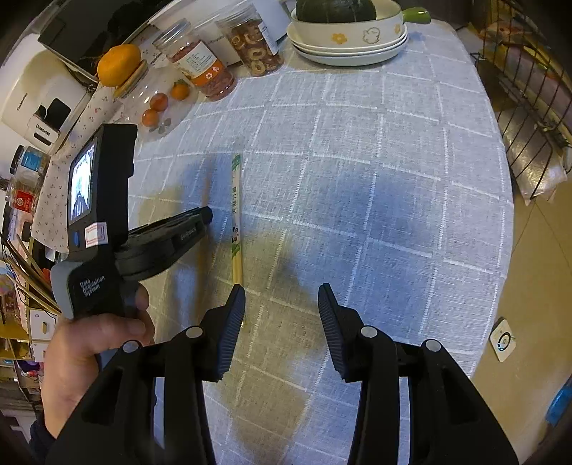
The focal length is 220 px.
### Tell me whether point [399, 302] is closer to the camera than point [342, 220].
Yep.

